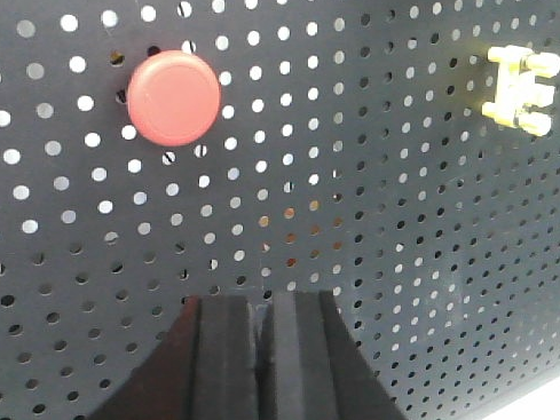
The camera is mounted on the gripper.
Question: For my depth test, please say which of point (x=89, y=226) and point (x=195, y=317) is the farther object. Reply in plain English.
Answer: Point (x=89, y=226) is deeper.

Question: Given 580 mm, is point (x=70, y=342) nearer the camera than that?
Answer: Yes

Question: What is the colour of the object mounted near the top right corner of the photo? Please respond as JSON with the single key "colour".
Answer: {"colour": "yellow"}

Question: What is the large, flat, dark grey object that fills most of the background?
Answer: A perforated panel (pegboard)

Question: Point (x=163, y=175) vs point (x=5, y=28): is the first one farther from the camera?
Answer: Yes

Question: what depth is the red button located at (x=175, y=97) at
Reply in plain English.
Answer: About 222 mm.

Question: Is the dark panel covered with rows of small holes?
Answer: Yes, it is.

